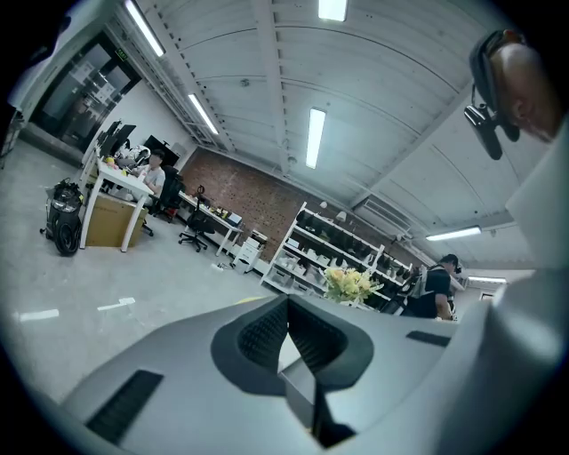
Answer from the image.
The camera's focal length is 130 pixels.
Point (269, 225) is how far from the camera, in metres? 3.427
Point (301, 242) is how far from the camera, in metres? 3.102
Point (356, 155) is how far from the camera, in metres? 1.944
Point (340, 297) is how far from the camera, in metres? 0.428
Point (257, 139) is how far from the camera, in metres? 2.841
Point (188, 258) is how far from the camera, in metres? 1.879
